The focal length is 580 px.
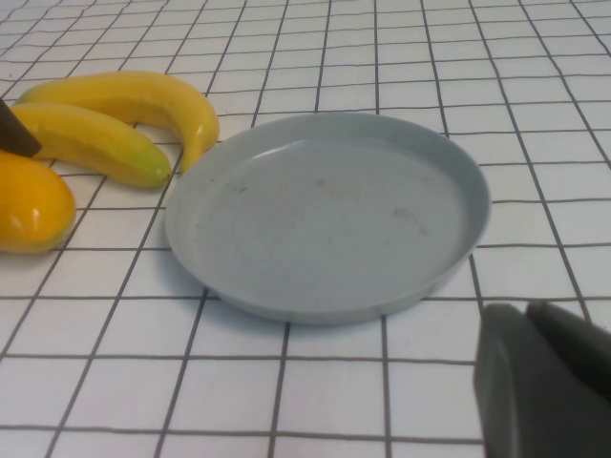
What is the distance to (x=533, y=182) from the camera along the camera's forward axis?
14.34 inches

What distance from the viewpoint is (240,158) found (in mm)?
401

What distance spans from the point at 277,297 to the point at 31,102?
24.9 cm

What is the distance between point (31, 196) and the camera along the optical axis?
333 millimetres

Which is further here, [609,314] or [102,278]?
[102,278]

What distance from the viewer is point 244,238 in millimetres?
347

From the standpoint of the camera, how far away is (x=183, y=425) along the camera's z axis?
0.26 metres

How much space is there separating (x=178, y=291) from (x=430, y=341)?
0.452ft

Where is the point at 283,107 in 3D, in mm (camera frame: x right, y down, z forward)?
(-17, -108, 467)

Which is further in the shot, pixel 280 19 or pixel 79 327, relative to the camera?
pixel 280 19

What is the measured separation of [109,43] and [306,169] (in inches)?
12.95

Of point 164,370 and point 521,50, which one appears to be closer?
point 164,370

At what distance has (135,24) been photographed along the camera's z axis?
0.63m

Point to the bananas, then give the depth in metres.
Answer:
[124, 94], 0.434 metres

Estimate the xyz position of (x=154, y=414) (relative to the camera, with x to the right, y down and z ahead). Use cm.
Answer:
(-6.8, 7.8, 26.4)

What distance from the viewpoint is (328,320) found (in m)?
0.28

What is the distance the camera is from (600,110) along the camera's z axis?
420 mm

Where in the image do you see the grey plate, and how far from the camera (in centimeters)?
[324, 219], 35.2 centimeters

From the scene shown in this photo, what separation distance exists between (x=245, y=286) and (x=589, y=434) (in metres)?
0.26
